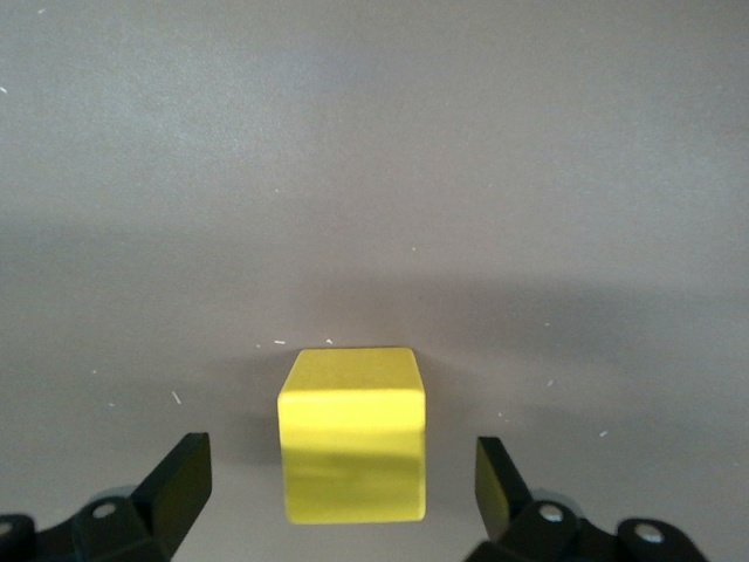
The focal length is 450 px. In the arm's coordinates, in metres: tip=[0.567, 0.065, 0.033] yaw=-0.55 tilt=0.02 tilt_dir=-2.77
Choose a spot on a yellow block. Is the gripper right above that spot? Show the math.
Yellow block: pixel (352, 434)
Where the gripper would land: (347, 447)
Gap right in the image ≈ 0.003 m
Gap up in the image ≈ 0.009 m
Image right, in the arm's axes = (cos(yaw), sin(yaw)) = (cos(-0.55), sin(-0.55)) = (0.853, -0.523)
Image up, in the arm's axes = (-sin(yaw), cos(yaw)) = (0.523, 0.853)
Move = gap right × image right + gap up × image up = 0.003 × (0.853, -0.523) + 0.009 × (0.523, 0.853) = (0.007, 0.006) m
Goal = tip + move = (0.567, 0.065) + (0.007, 0.006) = (0.574, 0.071) m
Length of the move = √(0.007² + 0.006²) = 0.009 m
Lined up (within 0.02 m)? 0.009 < 0.02, so yes
